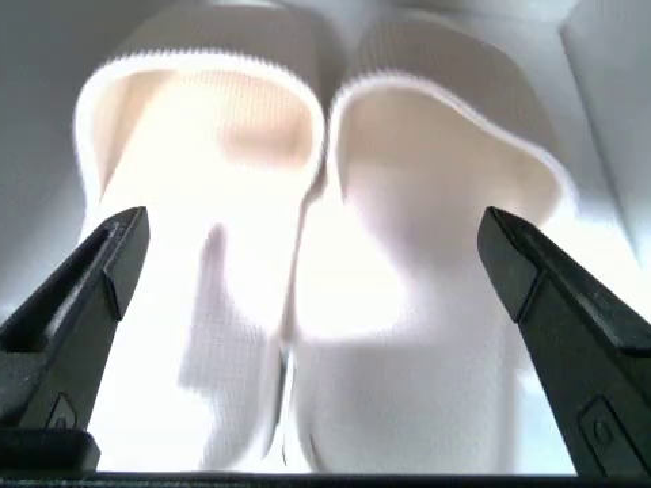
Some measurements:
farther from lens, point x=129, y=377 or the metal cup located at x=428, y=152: Not visible.
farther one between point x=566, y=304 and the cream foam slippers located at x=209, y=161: cream foam slippers located at x=209, y=161
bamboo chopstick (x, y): No bamboo chopstick in this image.
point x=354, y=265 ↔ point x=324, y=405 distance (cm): 5.2
